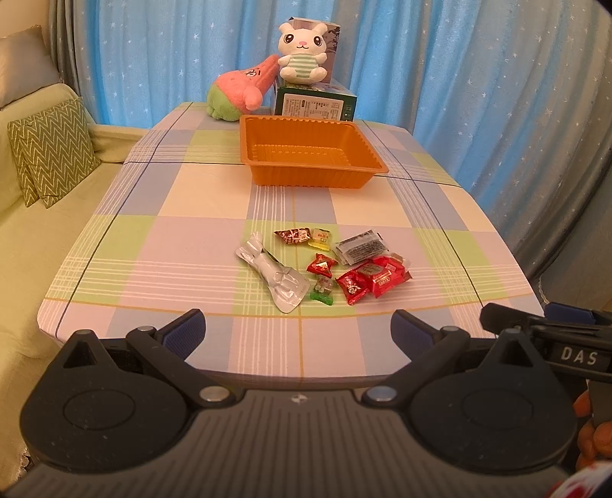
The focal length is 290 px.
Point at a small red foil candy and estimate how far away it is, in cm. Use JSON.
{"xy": [351, 282], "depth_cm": 35.3}
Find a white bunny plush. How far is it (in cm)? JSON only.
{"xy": [302, 47], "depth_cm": 58.8}
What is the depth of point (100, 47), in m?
0.86
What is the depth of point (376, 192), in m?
0.56
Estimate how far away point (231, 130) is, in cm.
67.5
